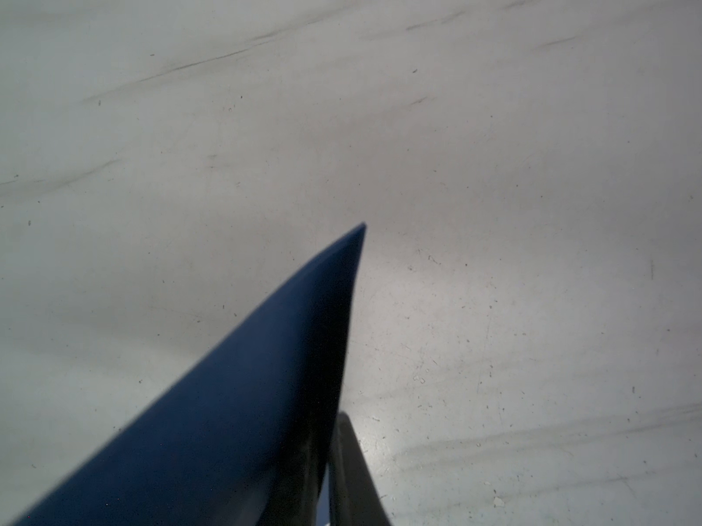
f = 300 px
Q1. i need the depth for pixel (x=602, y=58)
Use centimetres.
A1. Approximately 25 centimetres

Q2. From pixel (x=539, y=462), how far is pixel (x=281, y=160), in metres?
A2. Approximately 0.29 metres

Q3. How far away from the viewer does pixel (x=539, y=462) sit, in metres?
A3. Approximately 0.24 metres

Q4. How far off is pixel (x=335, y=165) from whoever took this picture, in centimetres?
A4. Approximately 23 centimetres

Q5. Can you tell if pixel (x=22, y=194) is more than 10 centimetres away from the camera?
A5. Yep

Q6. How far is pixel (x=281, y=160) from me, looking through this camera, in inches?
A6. Approximately 9 inches

